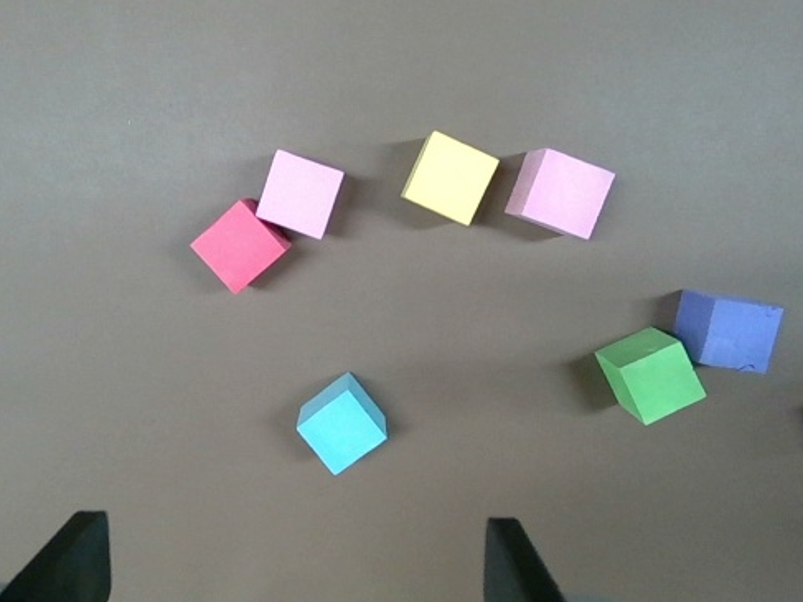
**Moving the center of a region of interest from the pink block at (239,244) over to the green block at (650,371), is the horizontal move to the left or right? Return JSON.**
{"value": "right"}

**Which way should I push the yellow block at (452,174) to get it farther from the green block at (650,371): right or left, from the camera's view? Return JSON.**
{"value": "left"}

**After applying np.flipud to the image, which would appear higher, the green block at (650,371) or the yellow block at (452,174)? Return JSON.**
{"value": "the green block"}

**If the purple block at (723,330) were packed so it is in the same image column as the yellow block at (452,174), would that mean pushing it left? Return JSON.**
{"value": "yes"}

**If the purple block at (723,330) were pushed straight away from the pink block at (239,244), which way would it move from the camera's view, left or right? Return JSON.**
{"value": "right"}

